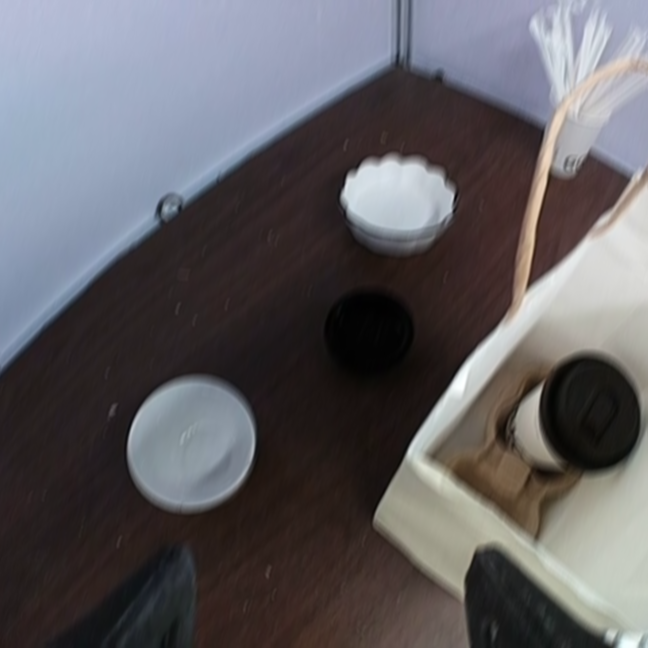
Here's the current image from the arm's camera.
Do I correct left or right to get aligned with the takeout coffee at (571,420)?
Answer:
right
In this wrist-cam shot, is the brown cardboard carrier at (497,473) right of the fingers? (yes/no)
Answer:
yes
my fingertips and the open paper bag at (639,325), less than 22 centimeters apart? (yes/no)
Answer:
no
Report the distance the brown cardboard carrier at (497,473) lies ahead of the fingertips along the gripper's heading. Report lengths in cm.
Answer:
21.1 centimeters
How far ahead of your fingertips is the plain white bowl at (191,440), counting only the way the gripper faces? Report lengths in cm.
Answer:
26.7 centimeters
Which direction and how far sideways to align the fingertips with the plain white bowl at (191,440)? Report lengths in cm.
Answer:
left 13.1 centimeters
